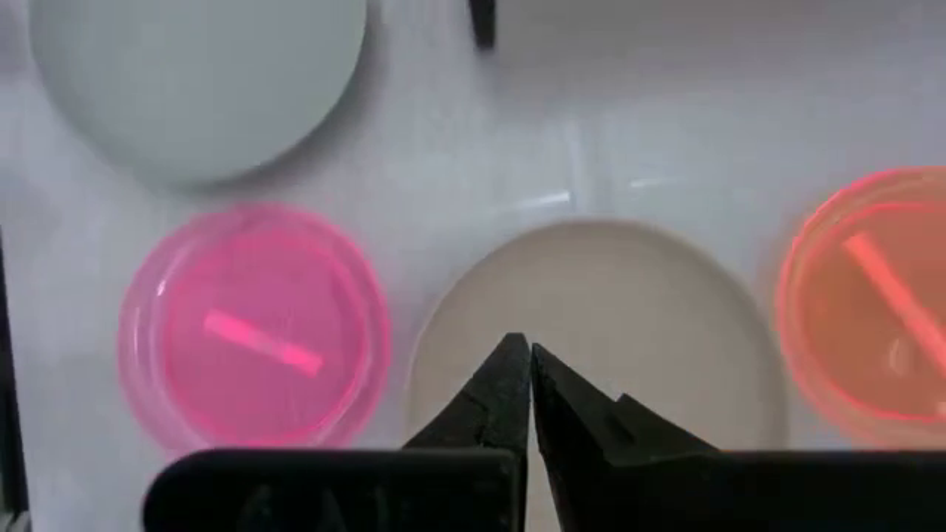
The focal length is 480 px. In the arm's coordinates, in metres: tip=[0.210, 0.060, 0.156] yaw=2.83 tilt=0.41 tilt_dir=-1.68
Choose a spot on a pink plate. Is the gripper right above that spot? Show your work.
Pink plate: at (254, 339)
Spot straight below the gripper: (518, 316)
Error right in the image ≈ -0.150 m
Error up in the image ≈ -0.015 m
Image right, in the arm's axes = (cos(yaw), sin(yaw)) = (cos(2.83), sin(2.83)) = (-0.952, 0.307)
Image up, in the arm's axes = (-sin(yaw), cos(yaw)) = (-0.307, -0.952)
Move = error right × image right + error up × image up = -0.150 × (-0.952, 0.307) + (-0.015) × (-0.307, -0.952) = (0.147, -0.032) m
New position = tip + move = (0.210, 0.060) + (0.147, -0.032) = (0.357, 0.028) m
Distance to move = √(0.147² + (-0.032)²) = 0.150 m
Lined up (within 0.02 m)? 0.150 ≥ 0.02, so no
